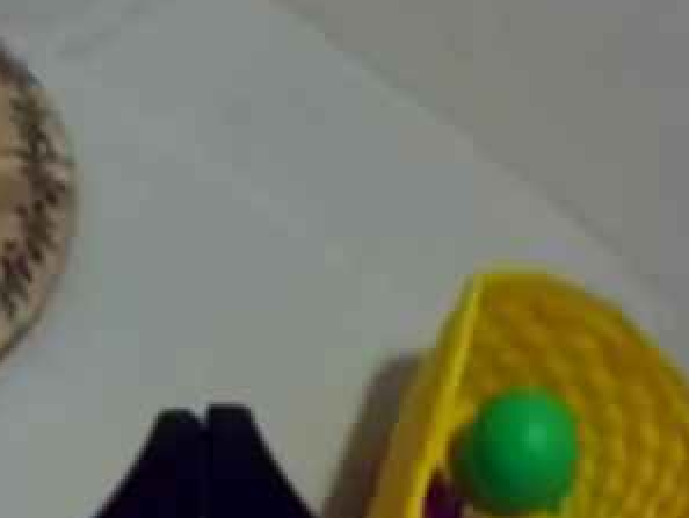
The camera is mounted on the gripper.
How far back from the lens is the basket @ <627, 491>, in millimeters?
479 mm
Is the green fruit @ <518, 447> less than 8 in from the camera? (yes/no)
No
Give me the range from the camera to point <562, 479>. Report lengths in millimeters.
458 mm
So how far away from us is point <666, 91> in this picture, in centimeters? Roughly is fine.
62 cm
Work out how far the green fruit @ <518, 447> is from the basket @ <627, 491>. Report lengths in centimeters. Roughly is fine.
8 cm
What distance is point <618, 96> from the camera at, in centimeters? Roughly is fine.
63 cm
